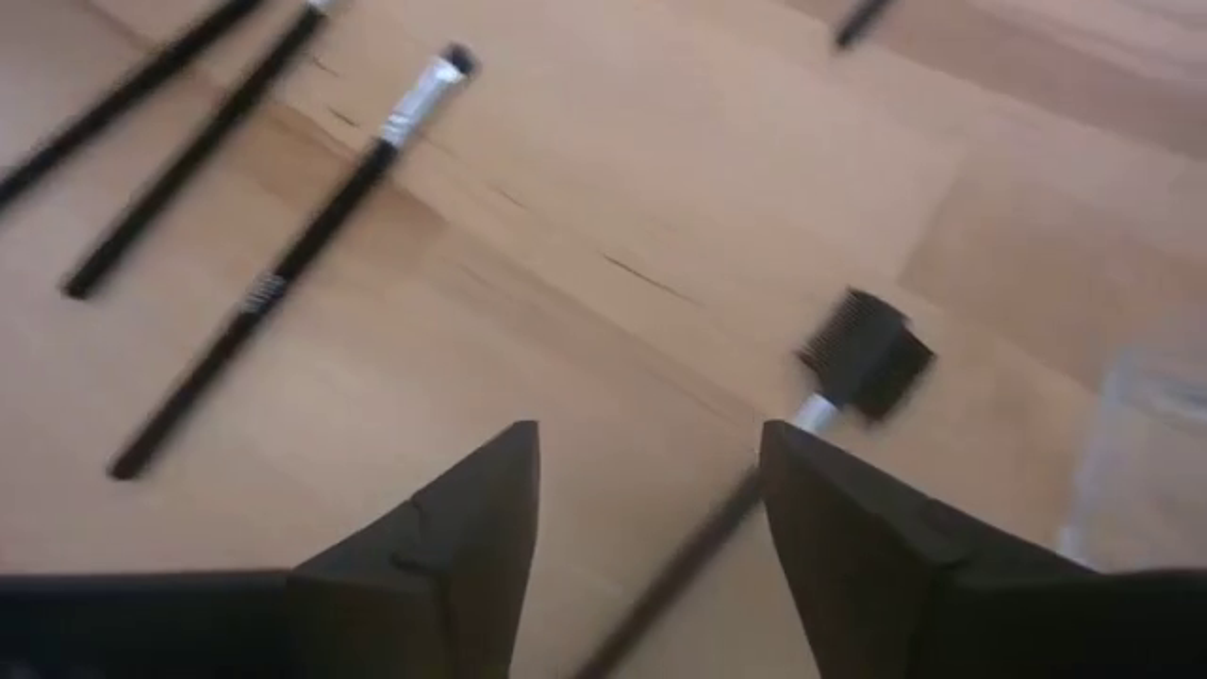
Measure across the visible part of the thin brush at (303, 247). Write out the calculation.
Actual size ~ 14.4 cm
Edges: (114, 478), (465, 51)
Size in pixels = sqrt((465 - 114)**2 + (478 - 51)**2) = 553 px
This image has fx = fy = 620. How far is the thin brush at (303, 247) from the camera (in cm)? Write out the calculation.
Distance = focal length * actual size / size in pixels = 620 * 14.4 / 553 = 16.1 cm
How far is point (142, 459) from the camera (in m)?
0.15
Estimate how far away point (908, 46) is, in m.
0.17
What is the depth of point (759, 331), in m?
0.15
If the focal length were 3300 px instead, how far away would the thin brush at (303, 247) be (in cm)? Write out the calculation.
Distance = focal length * actual size / size in pixels = 3300 * 14.4 / 553 = 85.9 cm
